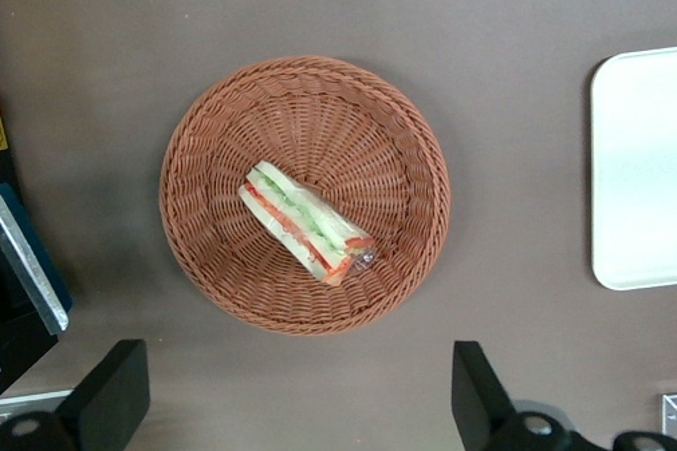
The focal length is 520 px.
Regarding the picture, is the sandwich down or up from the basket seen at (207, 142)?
down
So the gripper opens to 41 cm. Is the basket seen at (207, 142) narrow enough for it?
yes
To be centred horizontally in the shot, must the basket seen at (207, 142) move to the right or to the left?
right
